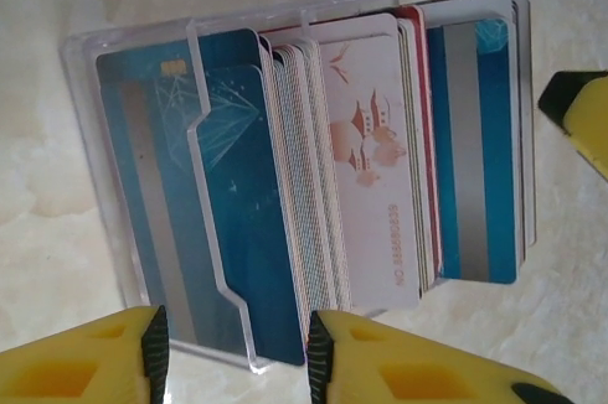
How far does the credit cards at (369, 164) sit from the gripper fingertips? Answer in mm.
The gap is 67 mm.
